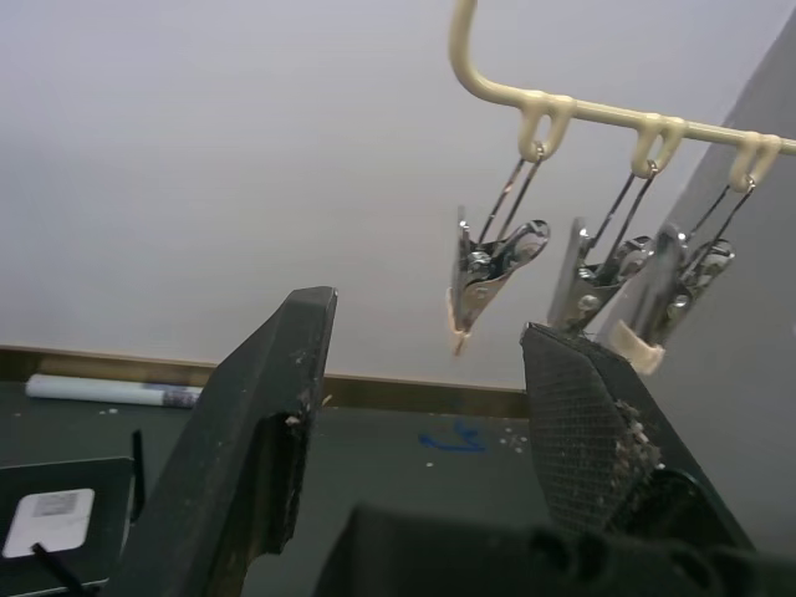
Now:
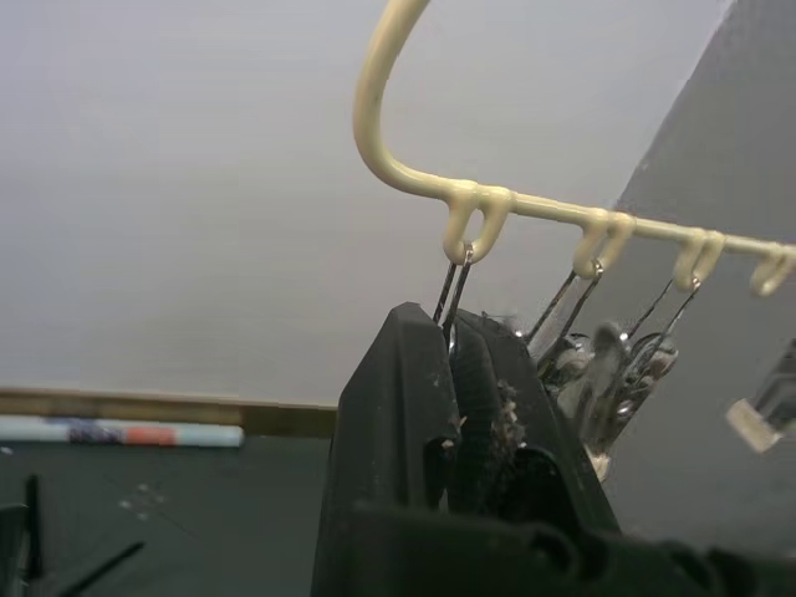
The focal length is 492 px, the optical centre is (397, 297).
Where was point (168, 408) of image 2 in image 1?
hidden
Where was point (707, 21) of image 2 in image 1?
out of view
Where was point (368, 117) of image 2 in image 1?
moved
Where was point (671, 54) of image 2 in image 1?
out of view
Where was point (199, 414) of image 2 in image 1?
hidden
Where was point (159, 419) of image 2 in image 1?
hidden
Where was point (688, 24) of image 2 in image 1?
out of view
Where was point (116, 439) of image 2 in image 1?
hidden
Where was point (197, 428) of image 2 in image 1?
hidden
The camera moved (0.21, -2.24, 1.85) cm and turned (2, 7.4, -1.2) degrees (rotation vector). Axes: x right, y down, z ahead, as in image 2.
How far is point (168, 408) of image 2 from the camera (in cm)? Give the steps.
Same point in image 1: hidden, so can't triangulate
Estimated depth ≈ 87.5 cm
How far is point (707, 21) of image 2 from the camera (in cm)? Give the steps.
Same point in image 1: out of view, so can't triangulate
Estimated depth ≈ 70.8 cm
